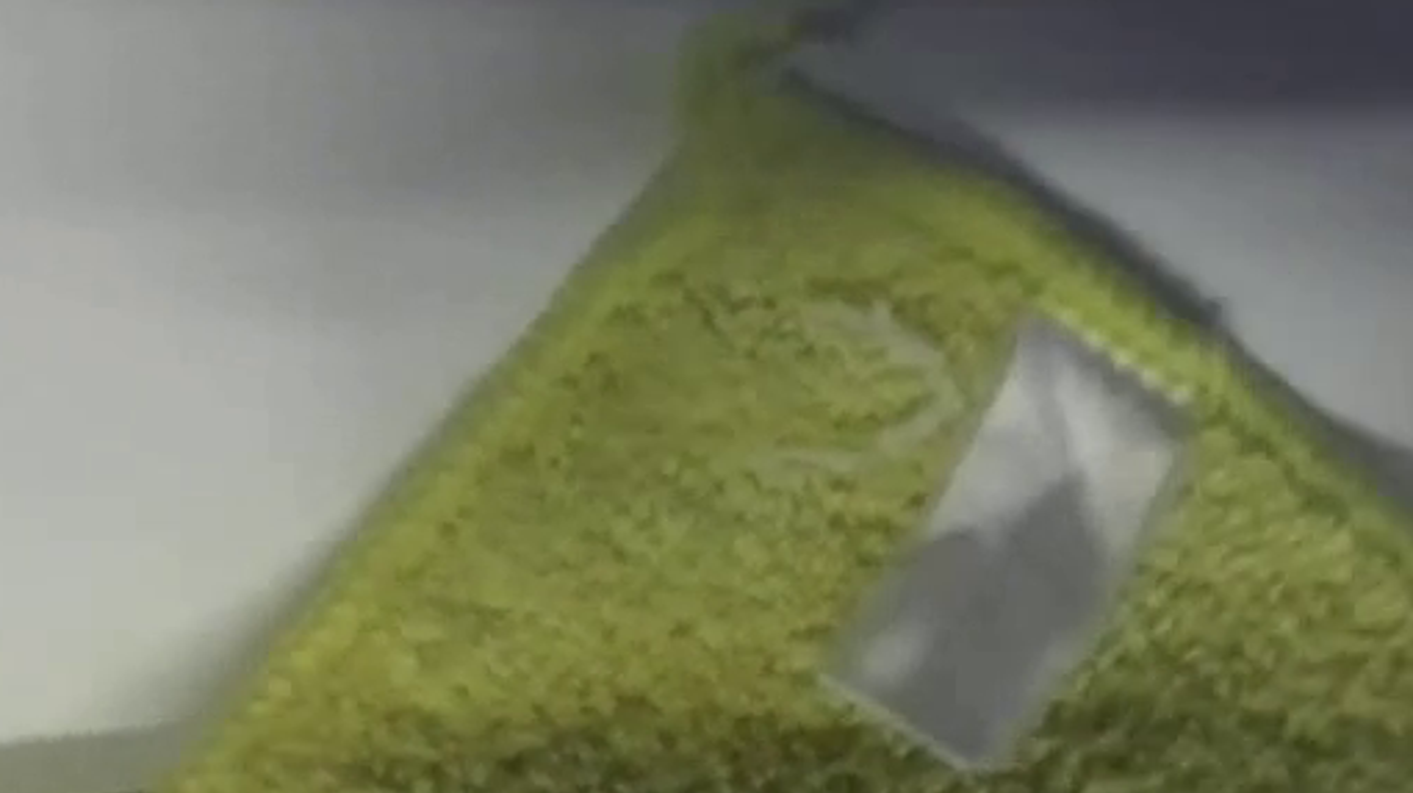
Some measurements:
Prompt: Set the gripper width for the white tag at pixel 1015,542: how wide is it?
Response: About 1.9 centimeters

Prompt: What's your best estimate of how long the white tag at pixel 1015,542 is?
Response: About 3.9 centimeters

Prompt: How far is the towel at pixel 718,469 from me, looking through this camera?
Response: About 18.2 centimeters

